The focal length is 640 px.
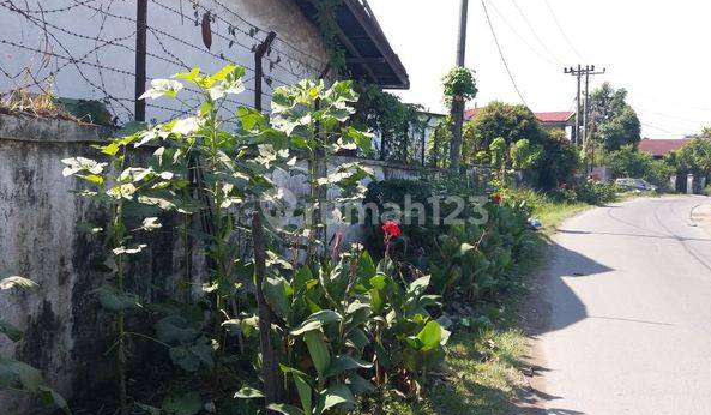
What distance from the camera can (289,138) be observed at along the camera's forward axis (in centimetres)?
410

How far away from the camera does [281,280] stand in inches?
138

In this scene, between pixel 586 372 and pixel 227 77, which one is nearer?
pixel 227 77

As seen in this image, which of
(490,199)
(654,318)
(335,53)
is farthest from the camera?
(490,199)

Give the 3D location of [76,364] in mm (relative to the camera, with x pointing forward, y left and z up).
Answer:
(3780, 1626, -911)

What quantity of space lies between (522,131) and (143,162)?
2960 centimetres

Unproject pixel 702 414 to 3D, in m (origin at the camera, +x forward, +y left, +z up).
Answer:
(4.54, -2.50, -1.49)

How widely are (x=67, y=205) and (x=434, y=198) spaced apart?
5.80 m

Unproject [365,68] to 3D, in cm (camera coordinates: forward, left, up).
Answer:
(1053, -16, 227)

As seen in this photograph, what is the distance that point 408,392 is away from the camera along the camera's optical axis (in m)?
4.54

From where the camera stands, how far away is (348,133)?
4.15m

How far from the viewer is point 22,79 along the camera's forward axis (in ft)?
12.6

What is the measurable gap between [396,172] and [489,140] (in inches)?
900

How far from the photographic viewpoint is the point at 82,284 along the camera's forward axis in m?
3.81

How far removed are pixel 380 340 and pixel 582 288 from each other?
20.1 feet

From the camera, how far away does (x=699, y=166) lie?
6196 centimetres

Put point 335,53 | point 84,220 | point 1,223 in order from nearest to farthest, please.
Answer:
point 1,223 < point 84,220 < point 335,53

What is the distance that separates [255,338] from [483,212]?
6583 mm

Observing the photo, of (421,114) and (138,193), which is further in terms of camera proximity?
(421,114)

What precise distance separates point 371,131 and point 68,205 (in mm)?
6718

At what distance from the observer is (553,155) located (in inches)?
1290

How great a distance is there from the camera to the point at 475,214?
31.5 feet

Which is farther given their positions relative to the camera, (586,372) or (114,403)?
(586,372)
